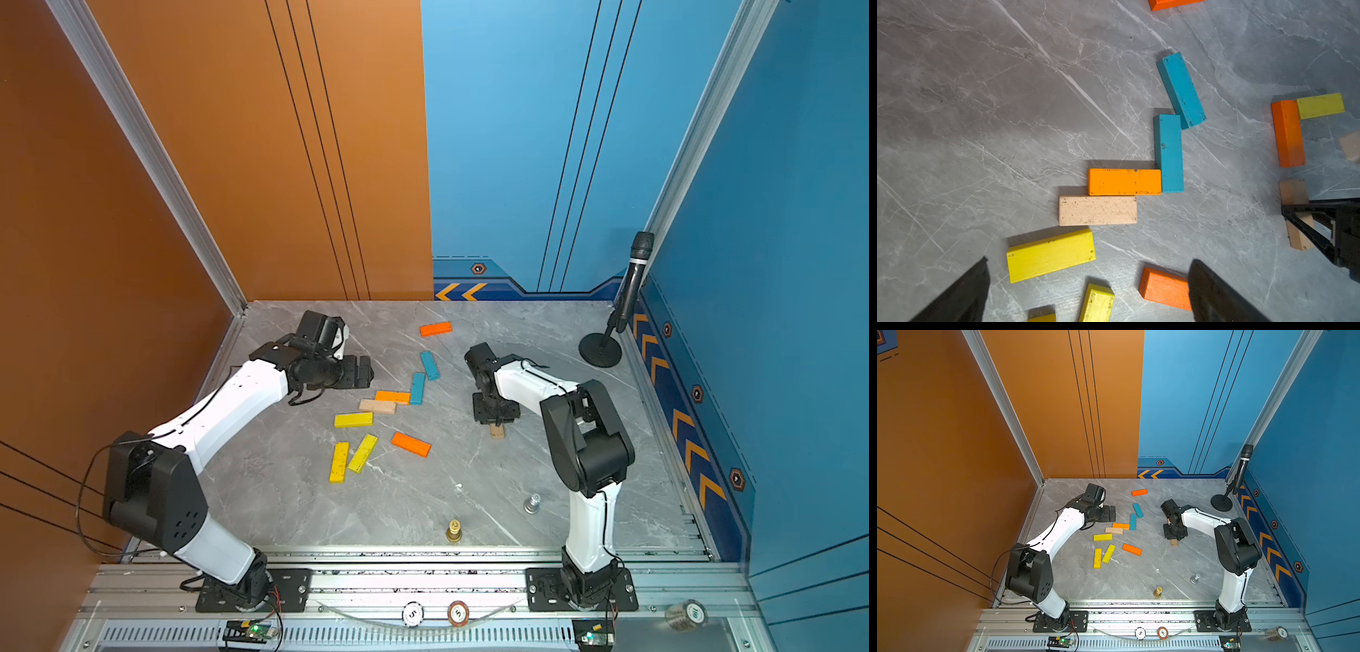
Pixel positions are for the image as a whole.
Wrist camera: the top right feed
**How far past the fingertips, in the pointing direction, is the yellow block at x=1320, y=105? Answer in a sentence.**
The gripper's remaining advance to be level with the yellow block at x=1320, y=105 is 236 mm.

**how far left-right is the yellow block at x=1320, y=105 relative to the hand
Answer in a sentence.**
I need to move sideways to line up with the yellow block at x=1320, y=105, and the move is 339 mm right.

